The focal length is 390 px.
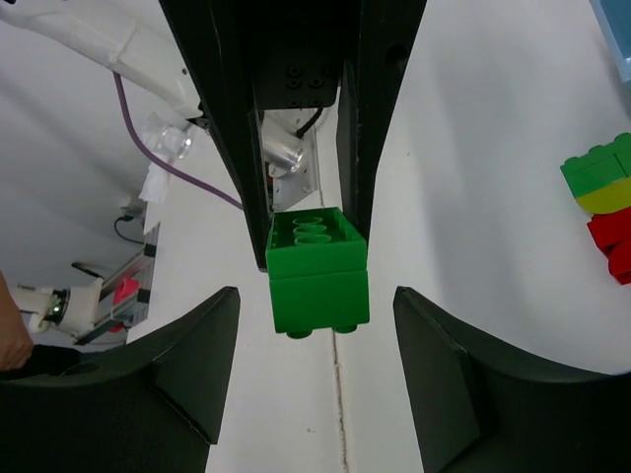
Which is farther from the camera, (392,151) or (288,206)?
(288,206)

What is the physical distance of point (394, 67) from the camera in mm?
126

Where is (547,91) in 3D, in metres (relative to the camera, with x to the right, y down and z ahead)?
(0.195, -0.130, 0.333)

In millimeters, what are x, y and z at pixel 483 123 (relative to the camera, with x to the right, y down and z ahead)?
(154, -113, 370)

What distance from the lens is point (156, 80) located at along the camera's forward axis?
418 millimetres

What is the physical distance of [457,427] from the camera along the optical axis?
3.28 inches

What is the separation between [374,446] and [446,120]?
1.078 feet

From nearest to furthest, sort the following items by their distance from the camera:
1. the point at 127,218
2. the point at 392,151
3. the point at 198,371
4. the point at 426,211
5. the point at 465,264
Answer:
the point at 198,371, the point at 465,264, the point at 426,211, the point at 392,151, the point at 127,218

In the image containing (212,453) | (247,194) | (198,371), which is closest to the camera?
(198,371)

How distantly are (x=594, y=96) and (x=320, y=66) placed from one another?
10.37 inches

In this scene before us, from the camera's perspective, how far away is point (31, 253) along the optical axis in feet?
5.000

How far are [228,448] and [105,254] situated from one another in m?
1.408

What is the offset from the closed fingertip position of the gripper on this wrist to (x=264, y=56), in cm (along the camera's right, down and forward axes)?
(-2.0, -9.4, 0.3)

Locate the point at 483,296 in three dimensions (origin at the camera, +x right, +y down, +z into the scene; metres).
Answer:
(0.134, 0.046, 0.323)

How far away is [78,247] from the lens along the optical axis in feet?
5.089

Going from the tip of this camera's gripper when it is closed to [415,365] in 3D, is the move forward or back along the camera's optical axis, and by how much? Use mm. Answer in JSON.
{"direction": "back", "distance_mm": 29}

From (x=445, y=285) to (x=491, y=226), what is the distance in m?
0.066

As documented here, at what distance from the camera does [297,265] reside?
123 mm

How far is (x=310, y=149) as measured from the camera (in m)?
0.552

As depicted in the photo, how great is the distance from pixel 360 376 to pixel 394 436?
64 mm

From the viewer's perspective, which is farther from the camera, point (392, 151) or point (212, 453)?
point (212, 453)

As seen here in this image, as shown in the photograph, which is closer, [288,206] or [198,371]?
[198,371]

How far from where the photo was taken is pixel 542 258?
29.8cm

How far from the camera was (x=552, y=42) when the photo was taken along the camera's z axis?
343 millimetres

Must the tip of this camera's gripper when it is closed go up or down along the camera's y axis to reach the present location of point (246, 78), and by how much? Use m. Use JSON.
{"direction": "up", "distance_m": 0.075}

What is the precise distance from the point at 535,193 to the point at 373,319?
190 mm

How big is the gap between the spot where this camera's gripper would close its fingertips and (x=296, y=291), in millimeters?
25
